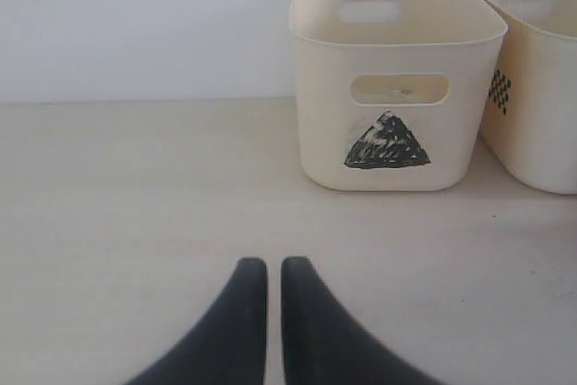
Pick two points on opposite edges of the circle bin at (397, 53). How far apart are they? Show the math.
True size ~ 15.8 cm
Edge pixels: (296, 83), (489, 83)
Apparent size = 489 - 296 = 193 px
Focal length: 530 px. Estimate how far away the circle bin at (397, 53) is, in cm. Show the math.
Distance = focal length * true size / apparent size = 530 * 15.8 / 193 = 43.4 cm
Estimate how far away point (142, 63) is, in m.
0.67
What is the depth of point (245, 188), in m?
0.51
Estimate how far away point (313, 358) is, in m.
0.07
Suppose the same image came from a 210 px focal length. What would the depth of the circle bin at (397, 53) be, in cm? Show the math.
Distance = focal length * true size / apparent size = 210 * 15.8 / 193 = 17.2 cm
